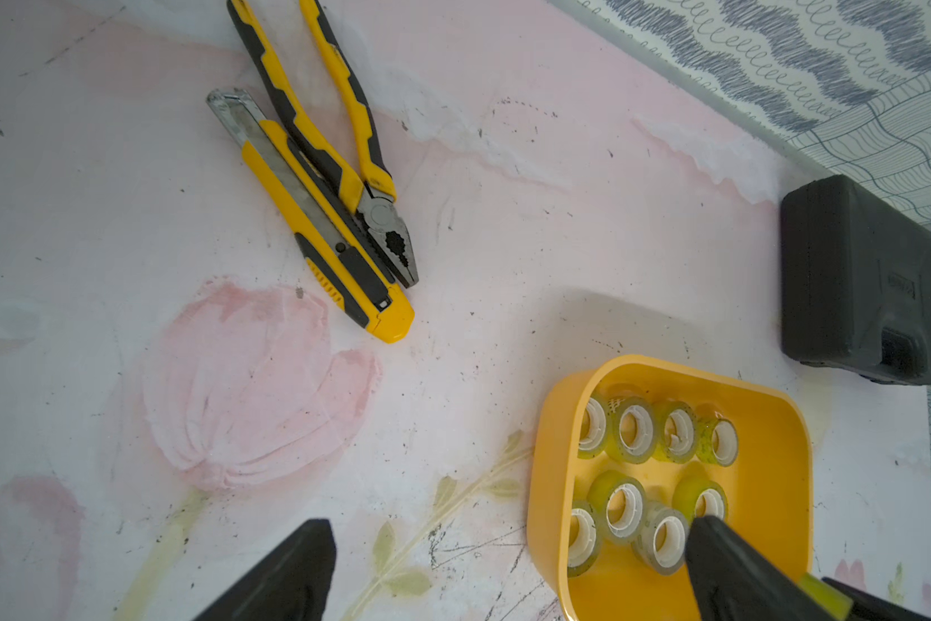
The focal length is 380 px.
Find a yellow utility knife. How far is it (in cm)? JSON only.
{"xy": [347, 267], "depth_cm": 21.8}
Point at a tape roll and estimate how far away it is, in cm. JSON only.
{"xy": [616, 515], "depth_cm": 29.8}
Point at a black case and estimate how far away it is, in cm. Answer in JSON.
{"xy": [856, 251], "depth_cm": 39.1}
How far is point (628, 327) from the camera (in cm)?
33.1
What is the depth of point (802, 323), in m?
0.41
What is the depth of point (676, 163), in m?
0.38
